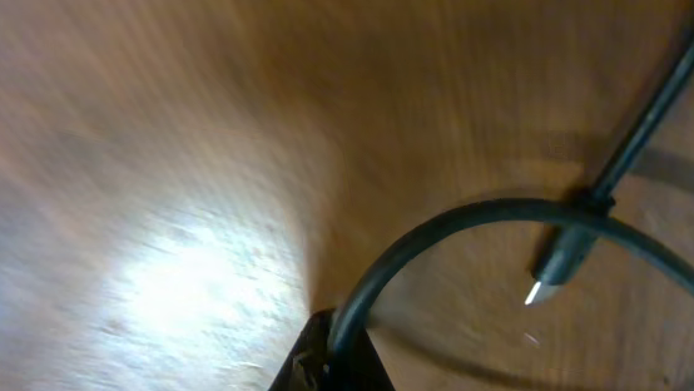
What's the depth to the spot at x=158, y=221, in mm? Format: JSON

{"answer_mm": 75}

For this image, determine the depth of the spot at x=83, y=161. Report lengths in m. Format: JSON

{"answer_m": 0.067}

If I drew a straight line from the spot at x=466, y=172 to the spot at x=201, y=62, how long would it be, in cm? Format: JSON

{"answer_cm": 4.9}

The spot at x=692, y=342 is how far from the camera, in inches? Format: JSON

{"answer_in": 4.6}

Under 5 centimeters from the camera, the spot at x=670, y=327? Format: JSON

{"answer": false}

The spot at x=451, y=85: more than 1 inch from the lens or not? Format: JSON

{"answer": true}

